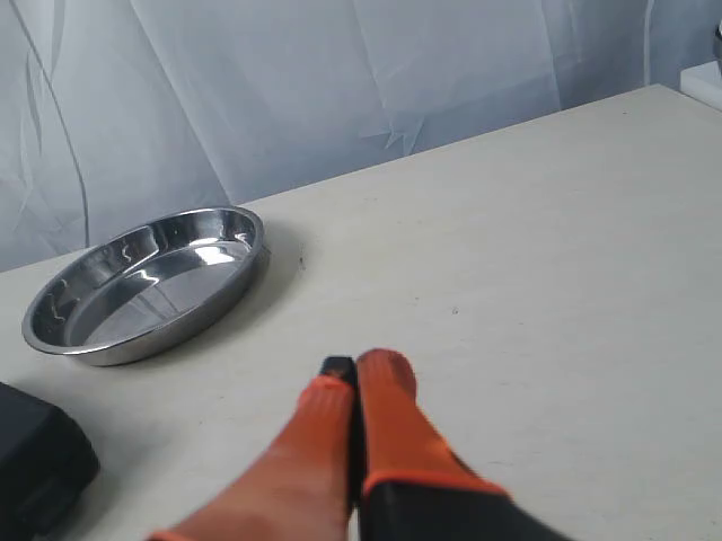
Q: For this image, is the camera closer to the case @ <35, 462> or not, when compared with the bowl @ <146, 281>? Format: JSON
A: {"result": true}
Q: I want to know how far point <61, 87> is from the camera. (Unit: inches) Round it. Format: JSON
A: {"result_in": 27}
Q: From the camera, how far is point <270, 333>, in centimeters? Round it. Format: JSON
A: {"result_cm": 46}
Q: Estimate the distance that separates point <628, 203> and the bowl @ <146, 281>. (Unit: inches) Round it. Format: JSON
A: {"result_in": 19}
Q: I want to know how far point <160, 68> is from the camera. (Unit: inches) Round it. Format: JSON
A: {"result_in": 26}
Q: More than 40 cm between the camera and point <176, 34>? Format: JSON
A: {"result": true}
